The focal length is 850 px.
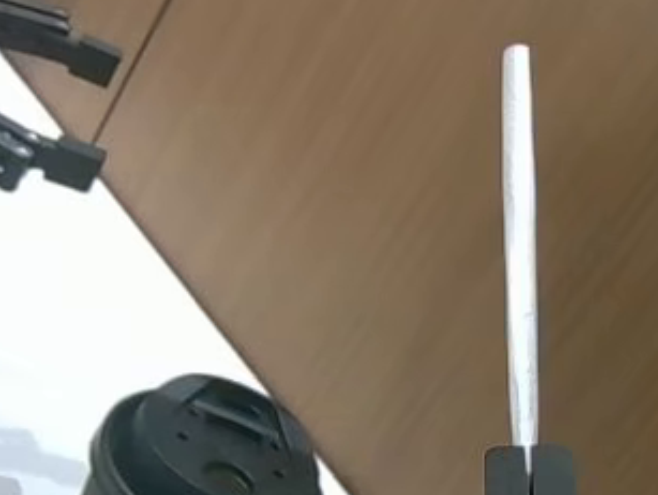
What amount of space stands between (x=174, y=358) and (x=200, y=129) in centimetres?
19.2

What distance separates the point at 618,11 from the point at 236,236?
1.025 ft

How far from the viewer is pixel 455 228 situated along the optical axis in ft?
1.633

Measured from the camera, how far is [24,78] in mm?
831

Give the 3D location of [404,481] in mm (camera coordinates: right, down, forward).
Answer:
(45, 140, 502)

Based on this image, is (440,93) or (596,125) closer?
(596,125)

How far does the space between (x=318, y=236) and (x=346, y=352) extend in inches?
3.19

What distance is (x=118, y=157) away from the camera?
731 millimetres

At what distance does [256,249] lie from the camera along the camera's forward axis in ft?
2.005

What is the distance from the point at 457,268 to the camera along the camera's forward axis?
0.494m

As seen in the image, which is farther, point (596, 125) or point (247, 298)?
point (247, 298)

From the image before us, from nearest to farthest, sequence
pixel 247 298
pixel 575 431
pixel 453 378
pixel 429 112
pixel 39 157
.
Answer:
1. pixel 39 157
2. pixel 575 431
3. pixel 453 378
4. pixel 429 112
5. pixel 247 298

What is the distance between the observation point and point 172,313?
23.93 inches

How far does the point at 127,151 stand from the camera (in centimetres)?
72.5

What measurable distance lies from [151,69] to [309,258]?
0.243 metres

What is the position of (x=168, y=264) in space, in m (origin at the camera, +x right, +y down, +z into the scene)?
(-0.120, 0.014, 0.672)

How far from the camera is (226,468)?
12.13 inches
